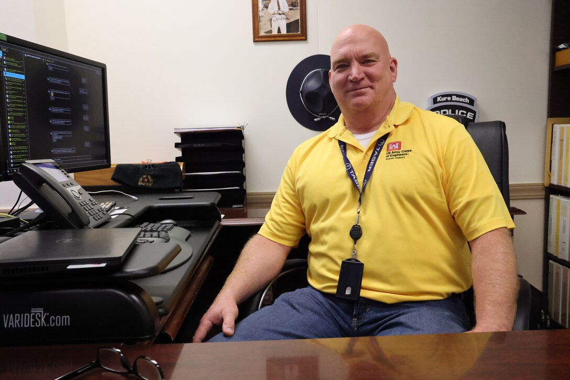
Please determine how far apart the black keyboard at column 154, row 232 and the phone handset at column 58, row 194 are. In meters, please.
0.25
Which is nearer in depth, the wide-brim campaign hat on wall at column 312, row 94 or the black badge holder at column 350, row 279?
black badge holder
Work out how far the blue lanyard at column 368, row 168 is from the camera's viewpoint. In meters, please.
1.53
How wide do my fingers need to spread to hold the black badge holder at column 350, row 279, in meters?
0.06
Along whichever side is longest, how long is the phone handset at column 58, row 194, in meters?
0.23
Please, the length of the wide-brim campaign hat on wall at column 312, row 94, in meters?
0.30
